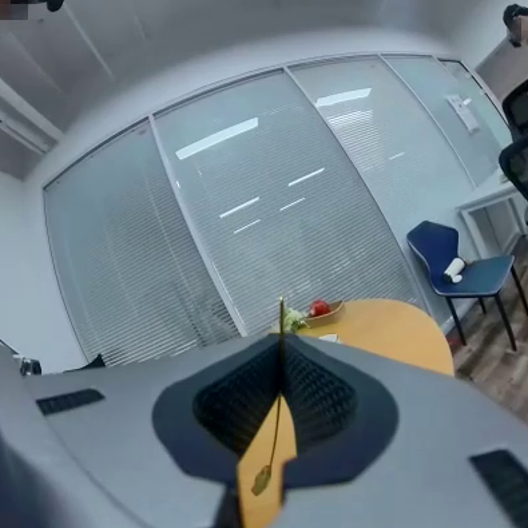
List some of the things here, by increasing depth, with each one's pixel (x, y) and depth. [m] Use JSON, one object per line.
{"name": "red fruit", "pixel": [318, 308], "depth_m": 0.794}
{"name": "wooden bowl", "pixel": [337, 308], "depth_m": 0.808}
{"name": "green vegetable", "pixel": [294, 320], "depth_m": 0.836}

